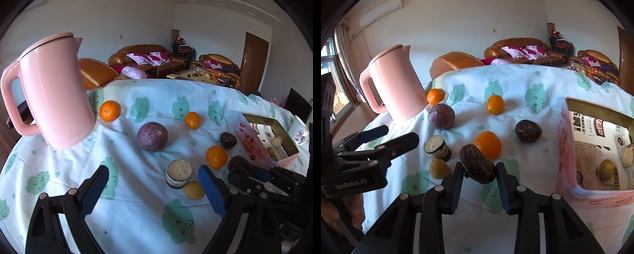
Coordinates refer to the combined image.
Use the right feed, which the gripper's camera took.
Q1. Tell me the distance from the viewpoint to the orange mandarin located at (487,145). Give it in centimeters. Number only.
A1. 14.7

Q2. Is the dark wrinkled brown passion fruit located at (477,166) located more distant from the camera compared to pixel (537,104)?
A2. no

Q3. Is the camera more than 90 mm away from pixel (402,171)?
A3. yes

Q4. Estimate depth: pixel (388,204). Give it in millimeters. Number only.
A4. 122

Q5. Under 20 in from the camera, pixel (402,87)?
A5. yes

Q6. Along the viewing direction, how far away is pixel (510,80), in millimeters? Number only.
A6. 232

